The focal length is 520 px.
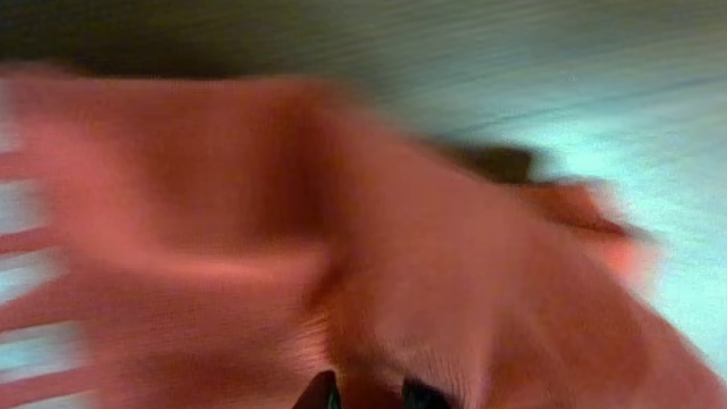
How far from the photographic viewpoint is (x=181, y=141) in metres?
0.126

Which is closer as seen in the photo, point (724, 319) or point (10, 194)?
point (10, 194)

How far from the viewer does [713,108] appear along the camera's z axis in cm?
16.9

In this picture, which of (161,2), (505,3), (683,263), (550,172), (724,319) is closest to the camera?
(161,2)

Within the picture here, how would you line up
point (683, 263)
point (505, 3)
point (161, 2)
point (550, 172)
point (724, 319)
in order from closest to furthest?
point (161, 2)
point (505, 3)
point (550, 172)
point (683, 263)
point (724, 319)

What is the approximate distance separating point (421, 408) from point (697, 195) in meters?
0.158

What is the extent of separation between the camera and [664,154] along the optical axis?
0.556 feet

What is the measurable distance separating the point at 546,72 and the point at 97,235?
0.127m

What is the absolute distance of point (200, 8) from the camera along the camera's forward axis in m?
0.112

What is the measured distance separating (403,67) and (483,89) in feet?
0.080

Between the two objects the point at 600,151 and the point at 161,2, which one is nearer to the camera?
the point at 161,2

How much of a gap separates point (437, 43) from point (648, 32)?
0.225 feet

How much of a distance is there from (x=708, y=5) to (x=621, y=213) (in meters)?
0.068

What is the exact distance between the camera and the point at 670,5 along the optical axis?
149 mm

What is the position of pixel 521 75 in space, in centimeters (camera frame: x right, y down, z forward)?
(4.4, -3.6, 14.2)

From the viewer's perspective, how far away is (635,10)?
5.74 inches

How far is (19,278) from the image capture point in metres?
0.127

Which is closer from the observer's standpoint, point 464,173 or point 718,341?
point 464,173

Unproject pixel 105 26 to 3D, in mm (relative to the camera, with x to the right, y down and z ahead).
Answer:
(-53, -37, 108)

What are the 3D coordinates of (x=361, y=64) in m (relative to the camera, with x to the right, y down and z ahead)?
(-0.001, -0.034, 0.127)

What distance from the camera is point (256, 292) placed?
143 millimetres

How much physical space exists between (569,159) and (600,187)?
0.018 m

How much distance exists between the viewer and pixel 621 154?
0.163 meters
